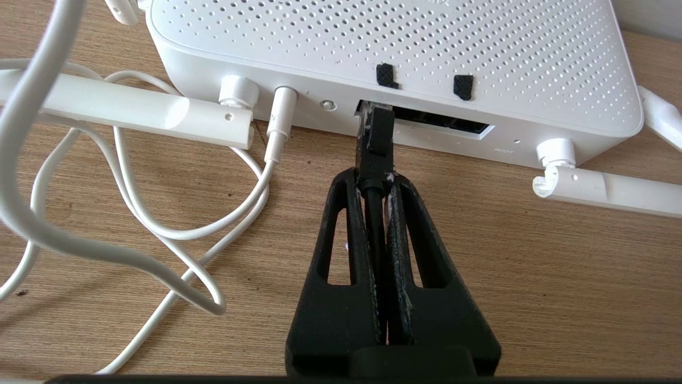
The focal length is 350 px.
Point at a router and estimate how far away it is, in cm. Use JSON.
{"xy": [394, 59], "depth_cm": 11.6}
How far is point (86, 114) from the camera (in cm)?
10.4
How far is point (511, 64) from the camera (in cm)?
12.4
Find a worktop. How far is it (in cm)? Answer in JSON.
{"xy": [533, 278], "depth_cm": 13.9}
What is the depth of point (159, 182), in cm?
12.8
